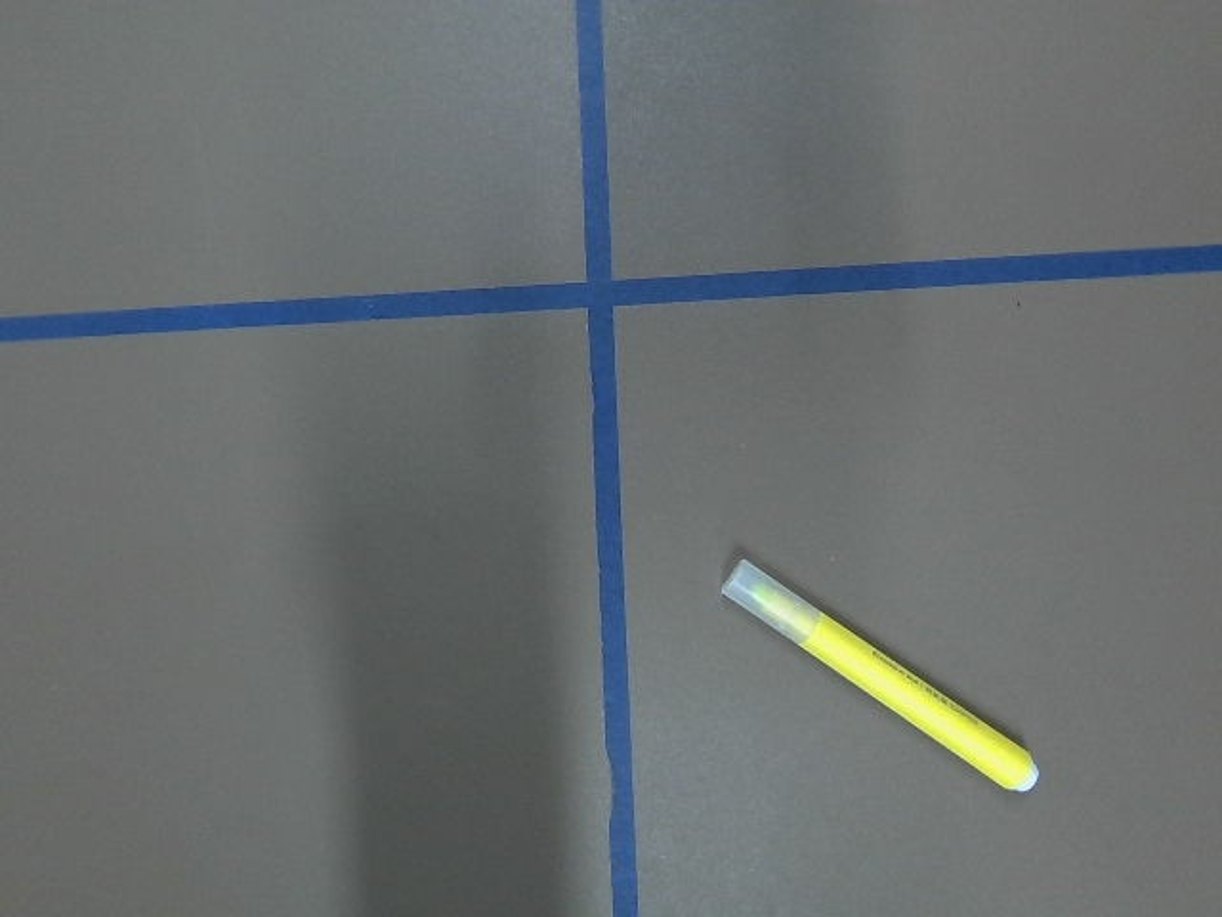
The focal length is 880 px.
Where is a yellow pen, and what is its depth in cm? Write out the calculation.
Pixel: (787, 612)
Endpoints: (732, 574), (1034, 782)
Apparent size = √((1034 - 732)² + (782 - 574)²) = 367 px
Real size ≈ 13.5 cm
Depth = focal length · real size / apparent size = 880 · 13.5 / 367 = 32.4 cm
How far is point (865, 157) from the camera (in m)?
0.340
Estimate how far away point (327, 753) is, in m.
0.355
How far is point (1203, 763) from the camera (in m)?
0.332
